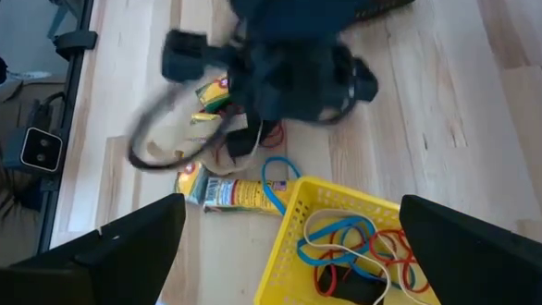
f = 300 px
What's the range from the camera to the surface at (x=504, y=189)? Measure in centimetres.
27.4 centimetres
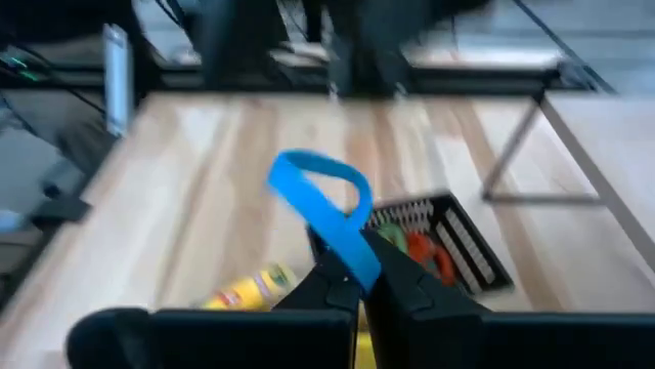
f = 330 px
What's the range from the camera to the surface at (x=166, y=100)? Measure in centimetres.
54.5 centimetres
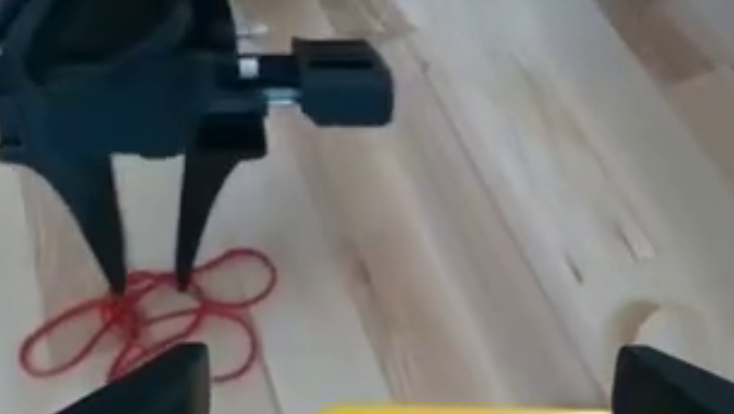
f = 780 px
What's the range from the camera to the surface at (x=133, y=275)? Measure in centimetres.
35.5 centimetres
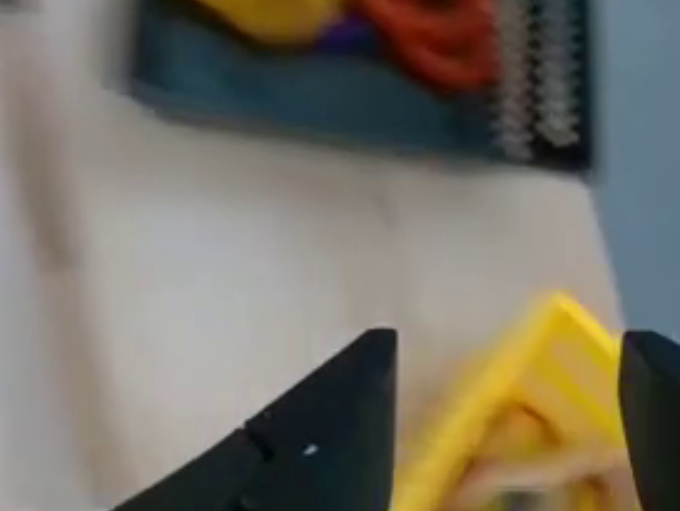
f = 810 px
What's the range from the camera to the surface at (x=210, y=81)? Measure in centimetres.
28.4 centimetres
